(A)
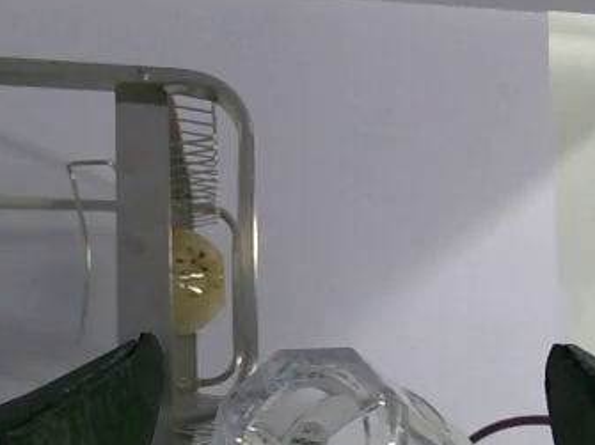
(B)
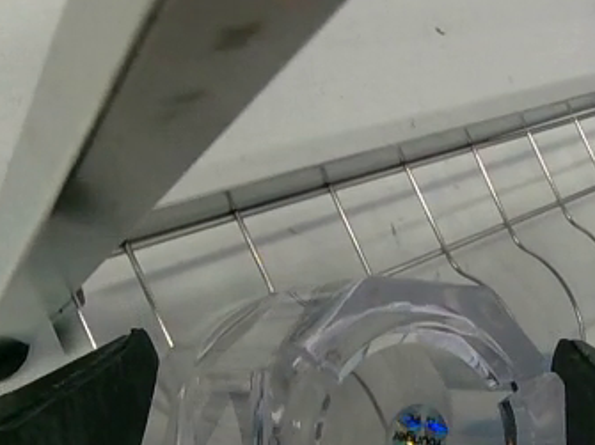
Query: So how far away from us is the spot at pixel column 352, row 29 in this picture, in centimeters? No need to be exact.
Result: 35
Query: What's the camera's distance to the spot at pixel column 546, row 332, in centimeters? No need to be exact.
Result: 34
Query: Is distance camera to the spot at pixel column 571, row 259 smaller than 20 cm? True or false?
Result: False
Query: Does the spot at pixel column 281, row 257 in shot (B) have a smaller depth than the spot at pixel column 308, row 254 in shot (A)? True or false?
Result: True
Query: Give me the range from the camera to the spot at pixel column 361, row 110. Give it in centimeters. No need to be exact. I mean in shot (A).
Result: 97
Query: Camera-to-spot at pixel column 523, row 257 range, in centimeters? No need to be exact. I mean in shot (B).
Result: 35
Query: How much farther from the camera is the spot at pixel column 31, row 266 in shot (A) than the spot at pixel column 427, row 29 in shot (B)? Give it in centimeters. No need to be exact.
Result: 50
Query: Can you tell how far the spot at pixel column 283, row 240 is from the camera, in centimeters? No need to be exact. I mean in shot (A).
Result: 92
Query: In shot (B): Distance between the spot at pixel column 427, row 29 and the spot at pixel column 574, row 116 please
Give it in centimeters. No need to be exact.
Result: 9
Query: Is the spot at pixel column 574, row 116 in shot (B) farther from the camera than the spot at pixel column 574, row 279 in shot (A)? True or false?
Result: False
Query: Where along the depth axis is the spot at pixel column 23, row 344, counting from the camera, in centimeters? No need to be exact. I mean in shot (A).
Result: 86
